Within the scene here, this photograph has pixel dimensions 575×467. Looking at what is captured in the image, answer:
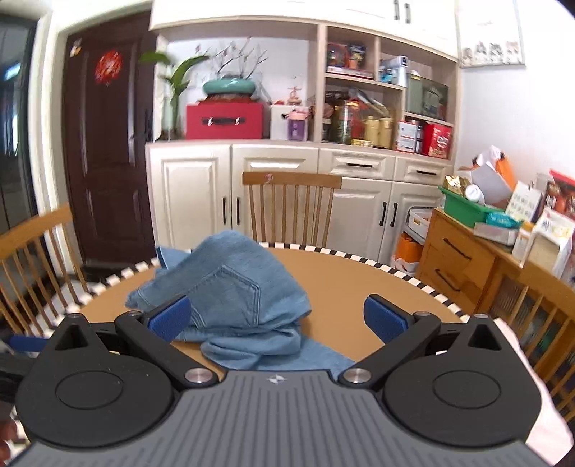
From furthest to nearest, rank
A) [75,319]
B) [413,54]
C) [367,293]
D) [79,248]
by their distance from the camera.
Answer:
[79,248] → [413,54] → [367,293] → [75,319]

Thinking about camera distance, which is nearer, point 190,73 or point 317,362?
point 317,362

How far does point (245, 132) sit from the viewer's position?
1.221 metres

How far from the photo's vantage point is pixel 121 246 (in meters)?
1.856

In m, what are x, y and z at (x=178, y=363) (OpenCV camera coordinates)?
(-0.028, 0.032, 0.061)

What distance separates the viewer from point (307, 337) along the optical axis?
1.476ft

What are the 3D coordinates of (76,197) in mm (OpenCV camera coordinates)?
(-1675, -348, 1673)

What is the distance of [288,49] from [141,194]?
1.379 meters

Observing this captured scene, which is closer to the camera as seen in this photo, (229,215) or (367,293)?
(367,293)

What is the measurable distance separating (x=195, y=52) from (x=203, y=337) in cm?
151.5

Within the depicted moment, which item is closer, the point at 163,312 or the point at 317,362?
the point at 163,312

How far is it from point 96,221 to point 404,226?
217.6 centimetres

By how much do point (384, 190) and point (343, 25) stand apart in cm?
90.7

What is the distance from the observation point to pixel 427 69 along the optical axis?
1274 millimetres

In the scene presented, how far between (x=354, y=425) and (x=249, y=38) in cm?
168.6

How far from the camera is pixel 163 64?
47.98 inches

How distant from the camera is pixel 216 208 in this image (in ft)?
4.309

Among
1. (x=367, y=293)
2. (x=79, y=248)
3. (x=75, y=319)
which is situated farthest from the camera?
(x=79, y=248)

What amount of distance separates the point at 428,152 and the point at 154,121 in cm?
158.8

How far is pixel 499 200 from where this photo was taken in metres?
0.753

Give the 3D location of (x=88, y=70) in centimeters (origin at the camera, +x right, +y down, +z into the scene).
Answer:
(-147.1, -128.1, 130.3)

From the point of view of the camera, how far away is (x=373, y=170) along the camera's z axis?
1.308 m

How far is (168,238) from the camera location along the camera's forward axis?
52.98 inches
